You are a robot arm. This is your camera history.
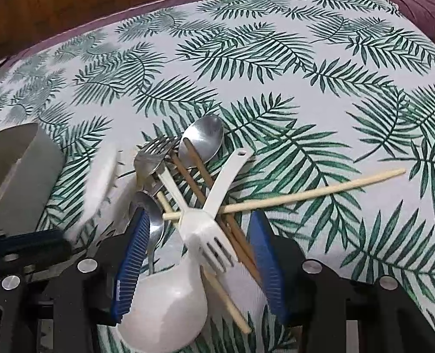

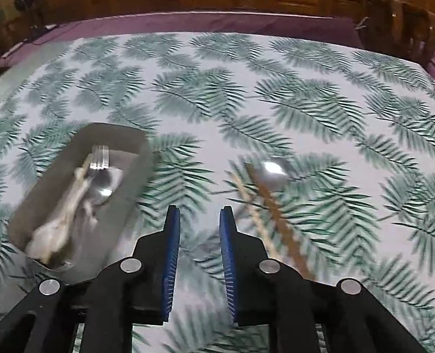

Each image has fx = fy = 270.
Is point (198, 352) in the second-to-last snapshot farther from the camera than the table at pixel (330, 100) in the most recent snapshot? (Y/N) N
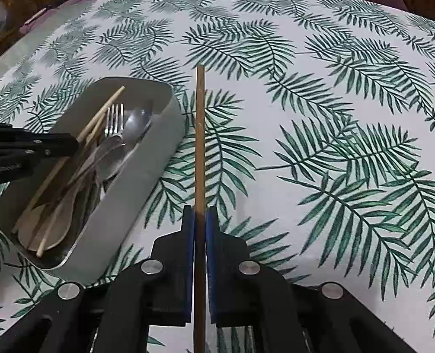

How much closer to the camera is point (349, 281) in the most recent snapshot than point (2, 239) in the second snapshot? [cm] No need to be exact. 11 cm
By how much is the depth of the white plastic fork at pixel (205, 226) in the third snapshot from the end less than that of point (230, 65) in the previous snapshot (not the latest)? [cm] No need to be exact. 36 cm
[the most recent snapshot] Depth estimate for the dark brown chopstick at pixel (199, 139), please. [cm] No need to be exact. 15 cm
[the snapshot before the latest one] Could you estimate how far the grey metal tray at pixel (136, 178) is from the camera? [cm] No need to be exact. 31 cm
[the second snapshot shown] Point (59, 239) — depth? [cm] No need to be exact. 27 cm
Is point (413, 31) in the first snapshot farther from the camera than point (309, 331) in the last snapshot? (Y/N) Y
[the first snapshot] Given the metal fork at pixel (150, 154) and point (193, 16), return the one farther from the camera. point (193, 16)
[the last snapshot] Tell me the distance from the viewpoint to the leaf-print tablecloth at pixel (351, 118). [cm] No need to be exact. 26 cm
